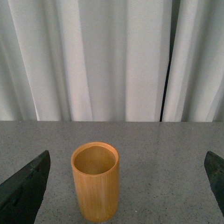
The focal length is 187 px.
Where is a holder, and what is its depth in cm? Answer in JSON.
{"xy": [95, 181], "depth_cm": 28.1}
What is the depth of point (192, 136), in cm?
56.7
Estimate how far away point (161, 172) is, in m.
0.442
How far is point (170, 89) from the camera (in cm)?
59.3
